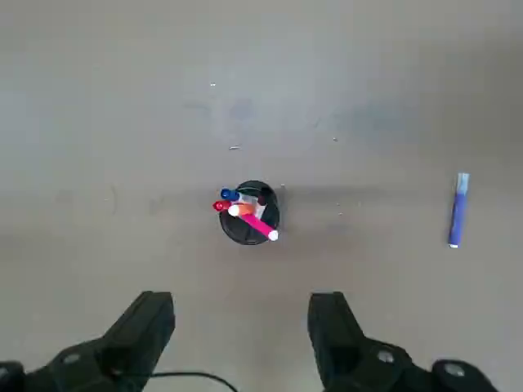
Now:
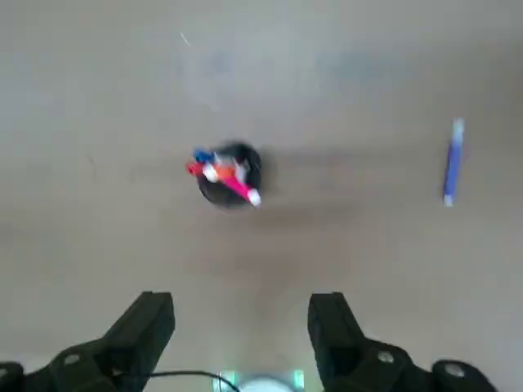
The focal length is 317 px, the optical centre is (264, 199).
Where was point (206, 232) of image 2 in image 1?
[220, 266]
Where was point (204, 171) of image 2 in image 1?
[229, 208]
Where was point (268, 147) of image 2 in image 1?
[286, 187]
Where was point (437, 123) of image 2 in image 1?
[443, 173]
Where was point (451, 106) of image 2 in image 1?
[456, 158]
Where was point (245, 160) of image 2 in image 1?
[265, 199]
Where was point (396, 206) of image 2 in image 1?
[404, 248]
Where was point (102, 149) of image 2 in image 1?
[127, 182]
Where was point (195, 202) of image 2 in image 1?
[212, 236]
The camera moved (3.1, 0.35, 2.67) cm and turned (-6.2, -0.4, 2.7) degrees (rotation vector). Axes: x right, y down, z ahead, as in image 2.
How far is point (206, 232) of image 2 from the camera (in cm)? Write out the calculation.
Match in image 1: (220, 266)
Lens distortion: small
Without the rotation = (220, 266) rotated by (6.2, 0.4, -2.7) degrees = (225, 233)
Disparity in x = 225 - 206 = 19 px
Pixels from centre = 225 - 264 = -39 px
Depth = (focal length * move right - pixels from centre * move ahead) / disparity = (317 * 3.1 - (-39) * 2.67) / 19 = (982.7 - (-104.13)) / 19 = 1086.83 / 19 = 57.2 cm
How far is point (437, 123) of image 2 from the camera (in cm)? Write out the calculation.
Match in image 1: (443, 173)
Lens distortion: small
Without the rotation = (443, 173) rotated by (6.2, 0.4, -2.7) degrees = (447, 129)
Disparity in x = 447 - 437 = 10 px
Pixels from centre = 447 - 264 = 183 px
Depth = (focal length * move right - pixels from centre * move ahead) / disparity = (317 * 3.1 - 183 * 2.67) / 10 = (982.7 - 488.61) / 10 = 494.09 / 10 = 49.4 cm
